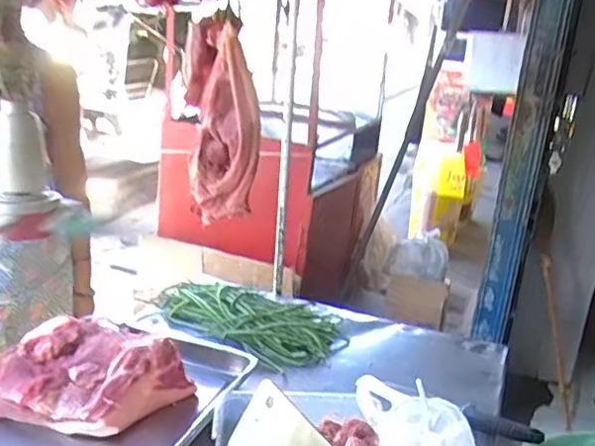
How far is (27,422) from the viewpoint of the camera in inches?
36.76

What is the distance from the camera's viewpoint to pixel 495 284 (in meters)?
2.00

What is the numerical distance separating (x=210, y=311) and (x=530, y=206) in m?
1.12

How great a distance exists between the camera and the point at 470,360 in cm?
126.2

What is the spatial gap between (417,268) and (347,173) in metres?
0.49

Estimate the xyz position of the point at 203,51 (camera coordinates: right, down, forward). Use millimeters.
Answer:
(-154, -280, 978)

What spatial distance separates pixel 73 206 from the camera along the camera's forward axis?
0.70 m

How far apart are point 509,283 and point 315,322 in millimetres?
998

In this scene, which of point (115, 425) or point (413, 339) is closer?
point (115, 425)

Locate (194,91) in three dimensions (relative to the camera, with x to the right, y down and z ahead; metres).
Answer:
(-0.174, -0.223, 1.014)

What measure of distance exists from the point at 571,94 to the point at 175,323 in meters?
1.25

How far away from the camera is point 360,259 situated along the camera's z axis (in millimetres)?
2609

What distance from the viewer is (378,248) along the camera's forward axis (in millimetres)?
2490

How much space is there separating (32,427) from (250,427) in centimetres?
49.5

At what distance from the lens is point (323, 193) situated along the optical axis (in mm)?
2387

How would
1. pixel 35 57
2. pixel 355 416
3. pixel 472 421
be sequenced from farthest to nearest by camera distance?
pixel 35 57
pixel 472 421
pixel 355 416

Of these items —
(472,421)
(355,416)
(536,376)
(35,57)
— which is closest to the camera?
(355,416)

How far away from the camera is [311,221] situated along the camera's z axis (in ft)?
8.13

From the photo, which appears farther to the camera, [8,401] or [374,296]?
[374,296]

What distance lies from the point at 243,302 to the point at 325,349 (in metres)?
0.20

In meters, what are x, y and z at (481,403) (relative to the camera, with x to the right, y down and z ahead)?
(0.334, 0.329, 1.086)

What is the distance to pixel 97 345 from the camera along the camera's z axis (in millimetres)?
1031

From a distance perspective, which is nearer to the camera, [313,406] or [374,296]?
[313,406]
